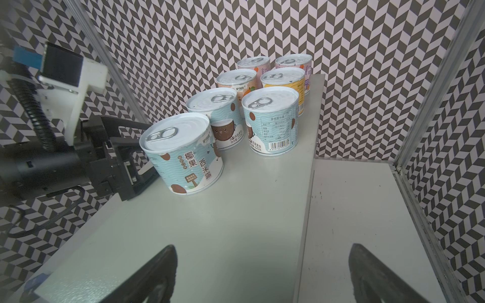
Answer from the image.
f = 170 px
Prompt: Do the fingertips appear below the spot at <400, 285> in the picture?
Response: Nope.

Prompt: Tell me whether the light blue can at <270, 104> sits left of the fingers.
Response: Nope

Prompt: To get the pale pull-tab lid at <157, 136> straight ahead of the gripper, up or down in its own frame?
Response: It's up.

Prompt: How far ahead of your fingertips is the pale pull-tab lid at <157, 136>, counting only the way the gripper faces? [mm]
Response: Something like 123 mm.

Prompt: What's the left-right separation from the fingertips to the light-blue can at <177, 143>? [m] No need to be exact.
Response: Probably 0.08 m to the left.

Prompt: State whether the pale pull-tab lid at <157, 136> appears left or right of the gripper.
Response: Pretty sure it's left.

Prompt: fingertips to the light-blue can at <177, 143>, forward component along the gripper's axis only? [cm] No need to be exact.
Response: About 10 cm.

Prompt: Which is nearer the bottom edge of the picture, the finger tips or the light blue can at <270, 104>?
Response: The finger tips are nearer the bottom of the picture than the light blue can at <270, 104>.

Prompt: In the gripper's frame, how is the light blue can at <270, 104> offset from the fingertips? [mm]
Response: The gripper should go 16 mm to the right, 51 mm up and 153 mm forward.

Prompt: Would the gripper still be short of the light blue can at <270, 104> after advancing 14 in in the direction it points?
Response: Nope

